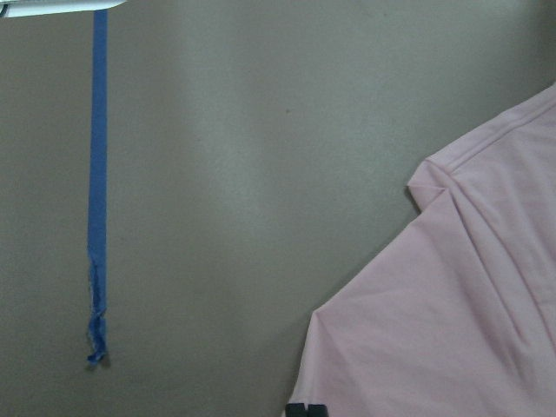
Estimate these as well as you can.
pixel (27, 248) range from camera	8.6 in
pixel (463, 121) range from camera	10.8 in
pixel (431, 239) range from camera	9.1 in
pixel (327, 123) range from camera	10.5 in
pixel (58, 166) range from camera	9.5 in
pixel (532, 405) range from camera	7.7 in
